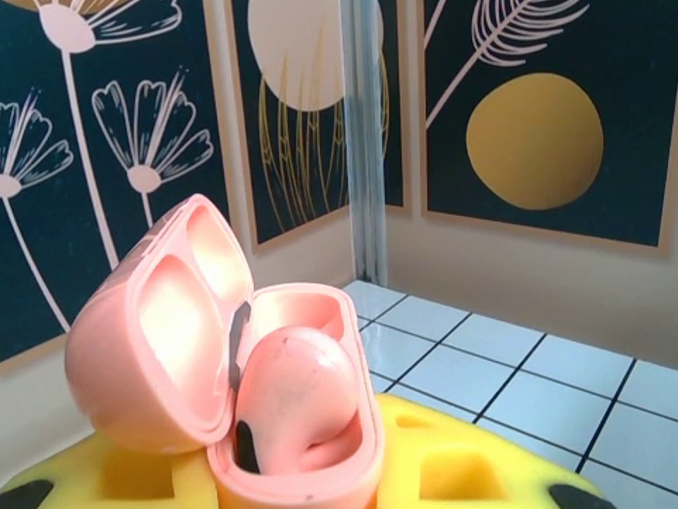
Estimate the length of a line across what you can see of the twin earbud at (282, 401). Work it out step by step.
True size ≈ 1.7 cm
Opposite edges: (237, 401), (357, 401)
Size in the image = 357 − 237 = 120 px
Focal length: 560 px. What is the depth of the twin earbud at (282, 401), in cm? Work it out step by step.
Depth = focal length × true size ÷ size in the image = 560 × 1.7 ÷ 120 = 7.9 cm
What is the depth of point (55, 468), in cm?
7.3
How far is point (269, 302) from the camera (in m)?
0.102
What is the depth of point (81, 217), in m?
0.570
